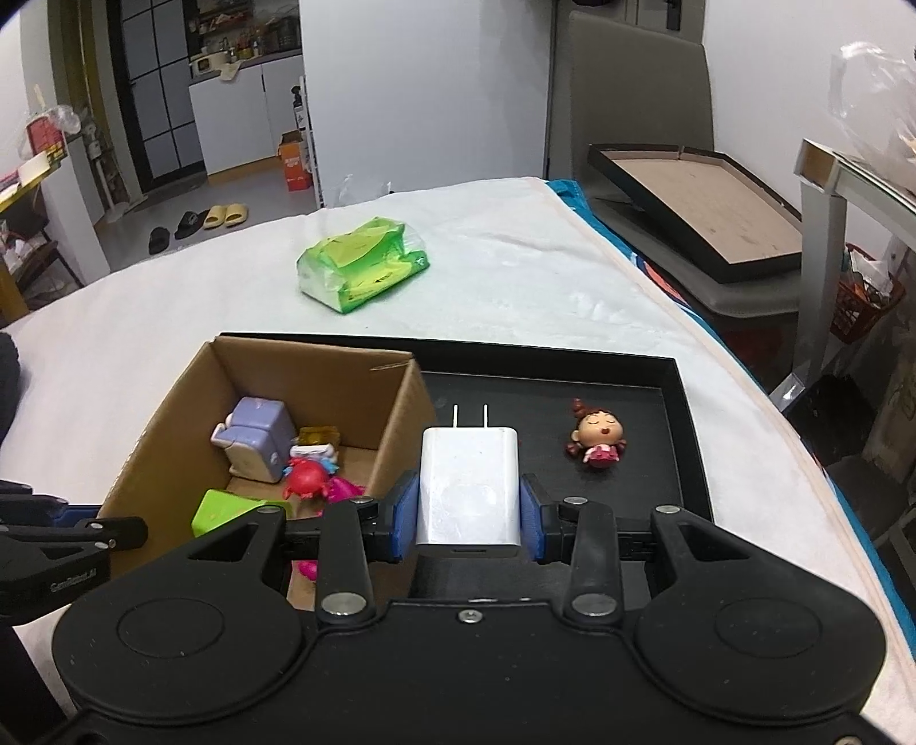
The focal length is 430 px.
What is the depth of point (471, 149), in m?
1.48
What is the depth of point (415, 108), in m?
1.30
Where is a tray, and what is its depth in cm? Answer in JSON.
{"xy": [720, 215], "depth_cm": 60.8}
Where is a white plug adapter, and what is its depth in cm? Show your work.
Position in the image: (469, 466)
Opposite edges: (419, 481), (518, 481)
Apparent size = 518 - 419 = 99 px
True size: about 3.0 cm
Depth = focal length * true size / apparent size = 430 * 3.0 / 99 = 13.0 cm
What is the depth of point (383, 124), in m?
1.31
